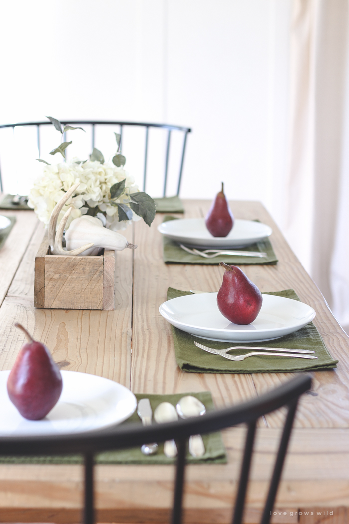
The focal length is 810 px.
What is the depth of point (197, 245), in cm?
192.9
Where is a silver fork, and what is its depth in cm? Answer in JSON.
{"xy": [246, 348], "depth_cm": 133.9}
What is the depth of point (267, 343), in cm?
136.0
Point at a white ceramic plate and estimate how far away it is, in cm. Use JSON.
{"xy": [224, 331], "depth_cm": 132.4}
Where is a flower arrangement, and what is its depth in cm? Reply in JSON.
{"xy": [92, 188], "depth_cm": 162.4}
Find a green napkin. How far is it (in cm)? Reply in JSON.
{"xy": [255, 363], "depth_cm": 129.1}
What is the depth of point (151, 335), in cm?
139.8
